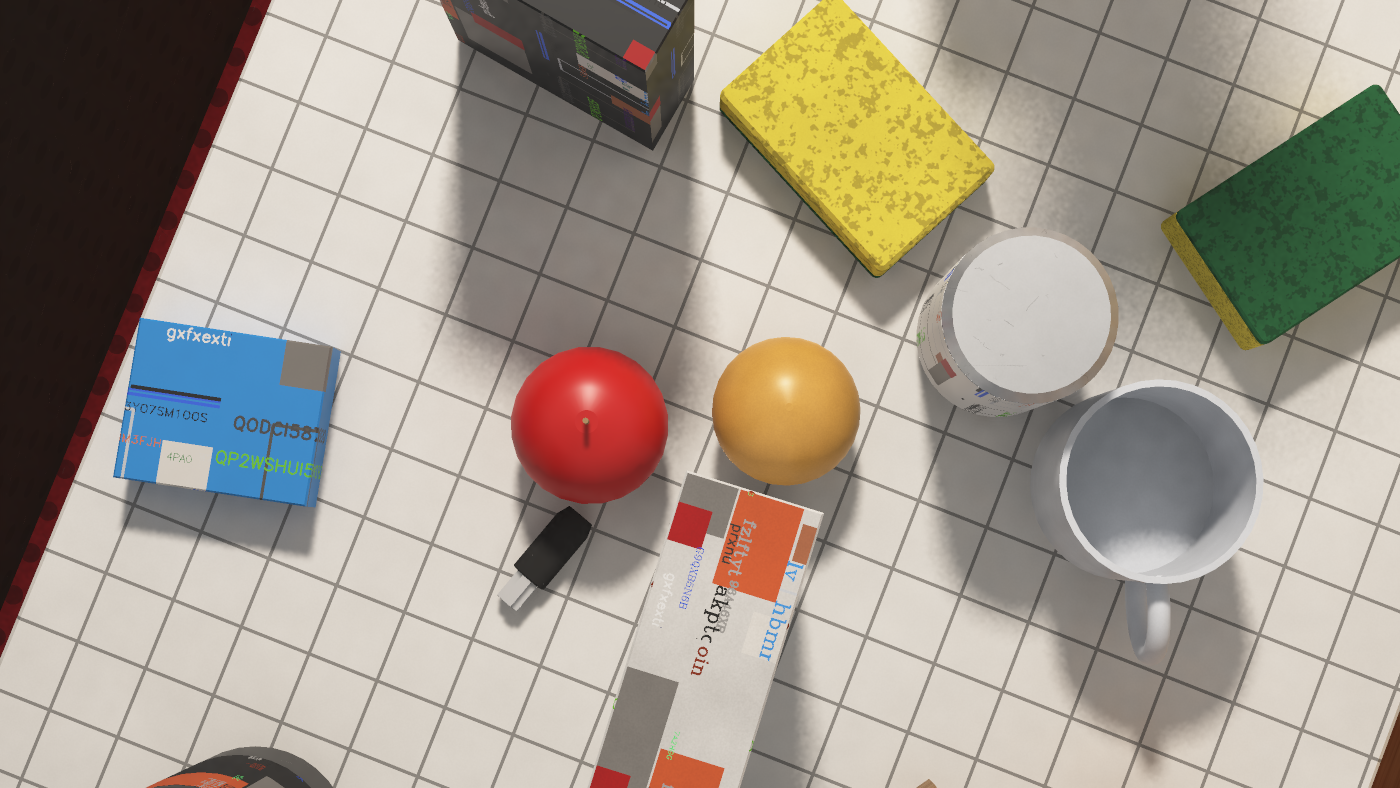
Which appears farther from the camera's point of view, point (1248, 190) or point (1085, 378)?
point (1248, 190)

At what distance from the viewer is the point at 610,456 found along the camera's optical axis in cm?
95.2

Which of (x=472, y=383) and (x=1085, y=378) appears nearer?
(x=1085, y=378)

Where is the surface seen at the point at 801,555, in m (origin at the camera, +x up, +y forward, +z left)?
(-0.059, 0.797, -0.037)

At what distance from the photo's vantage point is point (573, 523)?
0.999 metres

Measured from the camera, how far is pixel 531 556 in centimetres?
99.8

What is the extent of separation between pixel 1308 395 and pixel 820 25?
11.20 inches

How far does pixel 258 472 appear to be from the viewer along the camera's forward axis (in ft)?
3.232

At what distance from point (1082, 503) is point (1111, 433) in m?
0.035

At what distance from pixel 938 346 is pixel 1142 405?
0.130 meters

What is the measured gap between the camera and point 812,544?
2.615 ft

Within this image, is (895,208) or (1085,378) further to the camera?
(895,208)

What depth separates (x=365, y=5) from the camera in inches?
40.43

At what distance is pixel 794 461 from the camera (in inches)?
37.68

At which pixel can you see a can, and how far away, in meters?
[1018,323], 0.908 meters

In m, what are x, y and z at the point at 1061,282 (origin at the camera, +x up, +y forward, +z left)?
(0.046, 0.909, -0.150)

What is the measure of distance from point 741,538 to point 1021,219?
0.295 m

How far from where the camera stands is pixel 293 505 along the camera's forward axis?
101.2 cm

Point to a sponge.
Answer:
(855, 135)
